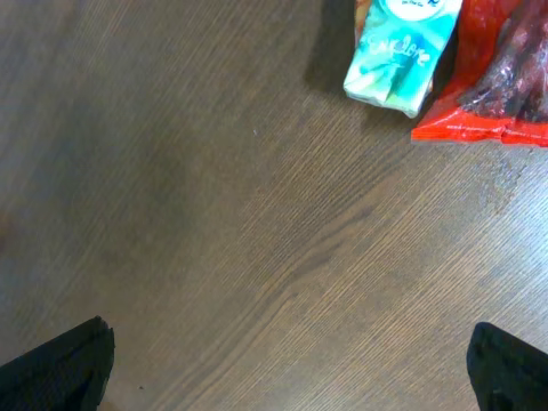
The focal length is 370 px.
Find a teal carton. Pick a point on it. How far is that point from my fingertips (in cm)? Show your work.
Where the fingertips would meet: pixel (288, 340), depth ≈ 9.5 cm
Teal carton: pixel (400, 51), depth ≈ 23.4 cm
Forward = object depth − fingertip depth = 23.4 − 9.5 = 13.9 cm
Right of the fingertips ≈ 7.1 cm
Down from the fingertips ≈ -13.2 cm
Distance = √(forward² + right² + down²) = √(13.9² + 7.1² + (-13.2)²) = 20.4 cm
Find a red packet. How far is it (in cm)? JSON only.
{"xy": [515, 85], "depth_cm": 22.0}
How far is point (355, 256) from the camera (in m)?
0.305
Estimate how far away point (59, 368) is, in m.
0.074
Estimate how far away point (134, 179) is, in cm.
34.4
